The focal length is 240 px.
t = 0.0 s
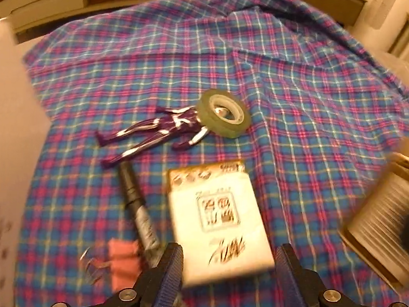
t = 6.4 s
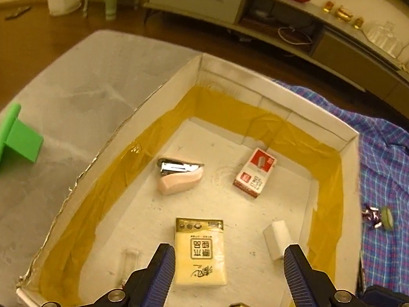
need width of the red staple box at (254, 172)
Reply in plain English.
1.5 in

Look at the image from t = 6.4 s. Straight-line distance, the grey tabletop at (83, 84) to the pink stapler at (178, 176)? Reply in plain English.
Looks like 11.0 in.

